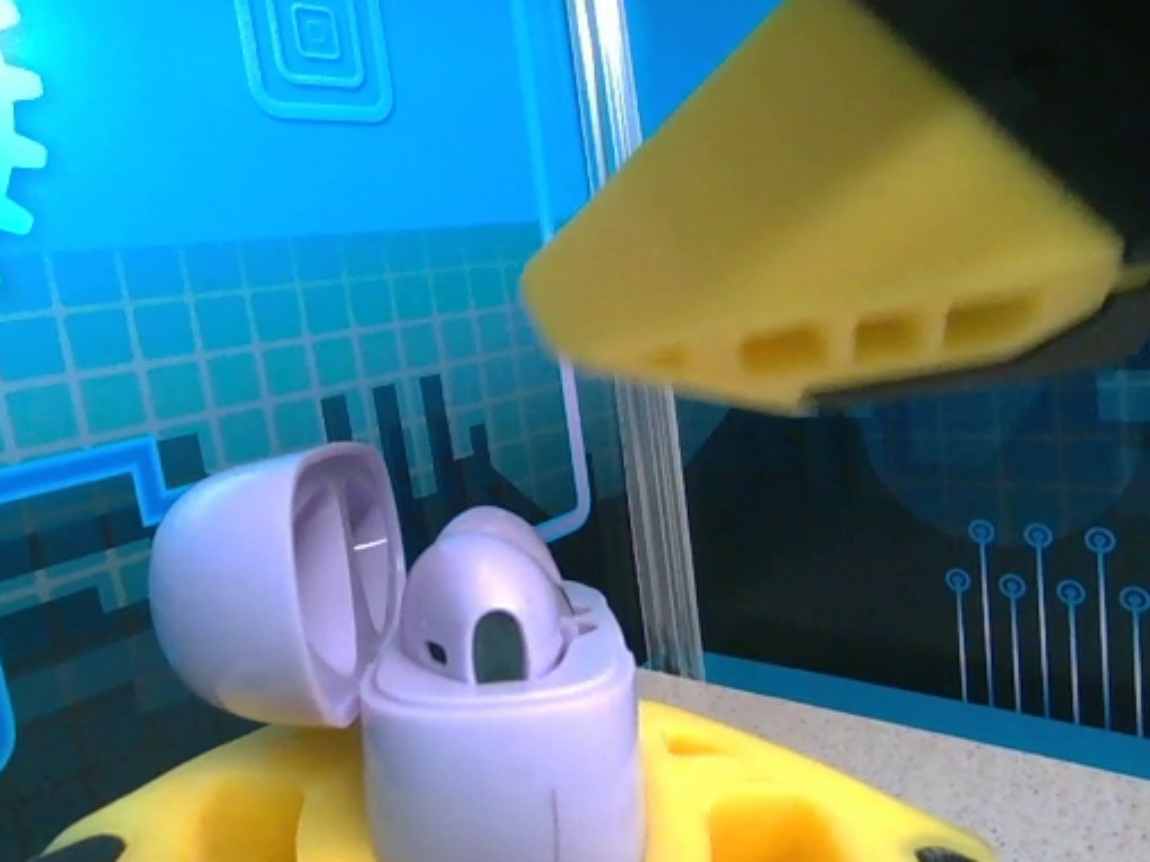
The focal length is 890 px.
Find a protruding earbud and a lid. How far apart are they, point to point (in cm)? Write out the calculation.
Protruding earbud: pixel (484, 609), depth: about 5.9 cm
Lid: pixel (275, 575), depth: about 6.0 cm
Difference across the image: about 1.4 cm
Depth difference = 6.0 - 5.9 = 0.1 cm
Straight-line distance = sqrt(difference across the image^2 + depth difference^2) = sqrt(1.4^2 + 0.1^2) = 1.4 cm
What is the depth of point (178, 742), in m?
0.509
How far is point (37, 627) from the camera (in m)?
0.456
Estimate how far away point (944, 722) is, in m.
0.648
